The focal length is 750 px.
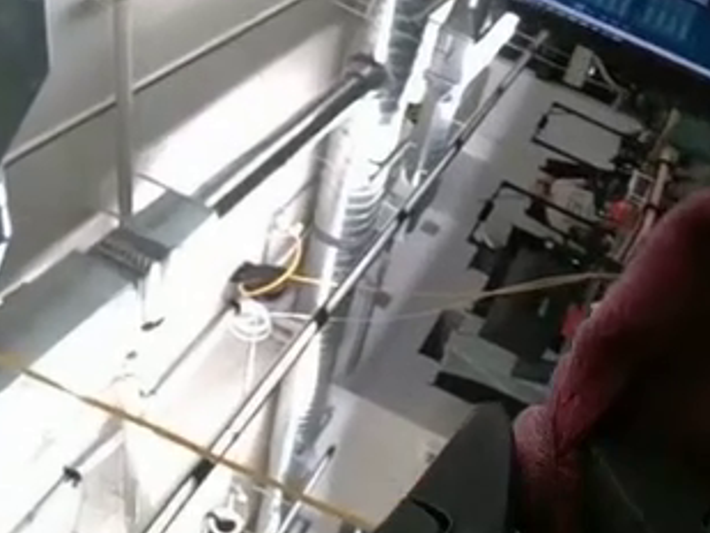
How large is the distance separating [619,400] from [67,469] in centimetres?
402.6

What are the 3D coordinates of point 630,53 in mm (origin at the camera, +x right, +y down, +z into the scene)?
(288, -223, 753)

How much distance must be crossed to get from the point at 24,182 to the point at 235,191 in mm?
1058

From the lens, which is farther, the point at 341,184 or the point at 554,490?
the point at 341,184

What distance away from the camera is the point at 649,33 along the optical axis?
0.756 metres

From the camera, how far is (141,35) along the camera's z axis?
3.124 metres

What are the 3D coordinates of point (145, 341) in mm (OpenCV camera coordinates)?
(-983, 363, 3751)

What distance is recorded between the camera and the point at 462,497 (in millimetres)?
73

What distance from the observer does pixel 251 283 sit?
16.464ft

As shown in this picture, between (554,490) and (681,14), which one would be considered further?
(681,14)

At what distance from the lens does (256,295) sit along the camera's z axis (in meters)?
4.990

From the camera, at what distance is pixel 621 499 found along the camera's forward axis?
0.233 feet

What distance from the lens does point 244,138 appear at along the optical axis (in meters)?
4.238

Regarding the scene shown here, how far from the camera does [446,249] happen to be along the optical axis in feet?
18.461

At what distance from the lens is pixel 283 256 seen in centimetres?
523.0

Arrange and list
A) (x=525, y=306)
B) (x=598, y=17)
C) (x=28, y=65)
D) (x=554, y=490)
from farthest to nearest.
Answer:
(x=525, y=306) > (x=28, y=65) > (x=598, y=17) > (x=554, y=490)

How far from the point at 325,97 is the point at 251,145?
22.12 inches

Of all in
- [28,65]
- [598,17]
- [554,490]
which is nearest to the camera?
[554,490]

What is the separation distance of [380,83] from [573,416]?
4914 millimetres

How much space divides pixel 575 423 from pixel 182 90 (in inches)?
143.83

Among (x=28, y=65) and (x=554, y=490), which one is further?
(x=28, y=65)

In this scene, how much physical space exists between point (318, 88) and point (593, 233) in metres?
2.051

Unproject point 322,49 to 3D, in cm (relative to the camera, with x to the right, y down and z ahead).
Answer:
(-16.9, -128.3, 454.4)
